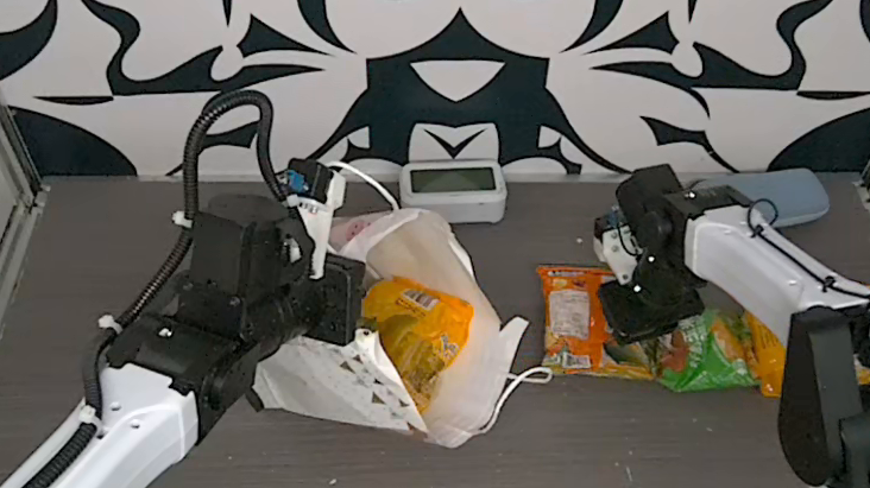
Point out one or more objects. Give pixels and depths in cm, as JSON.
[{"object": "white digital clock", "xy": [462, 187], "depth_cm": 129.4}]
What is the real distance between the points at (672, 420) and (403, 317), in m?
0.323
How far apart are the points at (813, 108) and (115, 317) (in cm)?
96.7
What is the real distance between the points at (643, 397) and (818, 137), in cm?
49.0
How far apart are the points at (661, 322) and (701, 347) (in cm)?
11.0
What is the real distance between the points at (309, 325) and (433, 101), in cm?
54.0
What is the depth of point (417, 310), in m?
0.968
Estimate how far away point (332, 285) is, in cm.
72.8
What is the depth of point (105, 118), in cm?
119.5
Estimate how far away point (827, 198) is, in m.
1.177
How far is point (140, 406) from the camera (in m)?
0.547
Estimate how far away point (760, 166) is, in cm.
127.7
